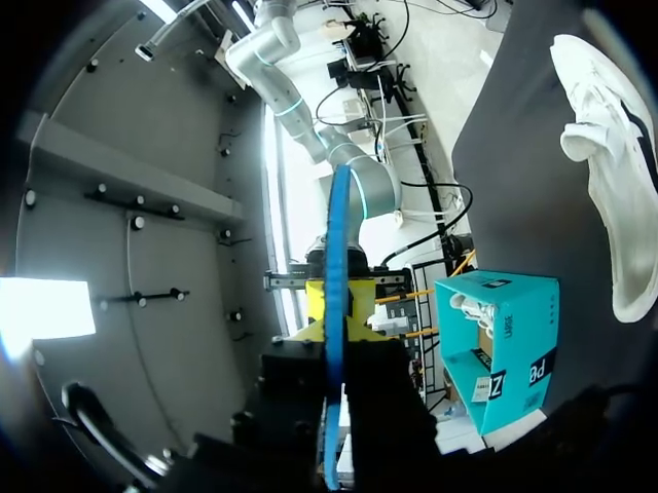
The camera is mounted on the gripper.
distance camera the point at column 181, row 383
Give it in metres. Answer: 1.720 metres
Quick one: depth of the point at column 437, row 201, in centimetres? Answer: 298.8 centimetres
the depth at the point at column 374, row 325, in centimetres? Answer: 279.3 centimetres
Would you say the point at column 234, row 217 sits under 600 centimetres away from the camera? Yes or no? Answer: yes
